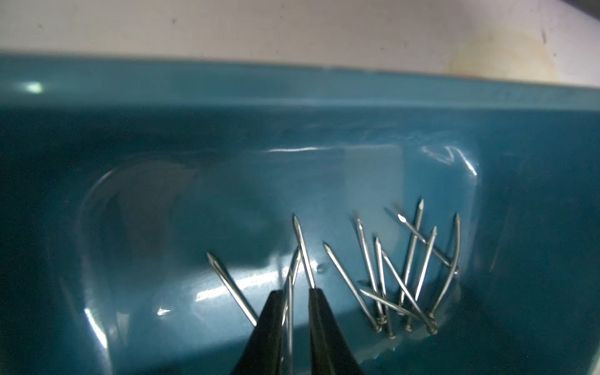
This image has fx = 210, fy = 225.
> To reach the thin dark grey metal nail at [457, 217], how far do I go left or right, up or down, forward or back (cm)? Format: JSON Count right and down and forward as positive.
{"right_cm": 10.8, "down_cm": -0.5, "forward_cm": 5.3}
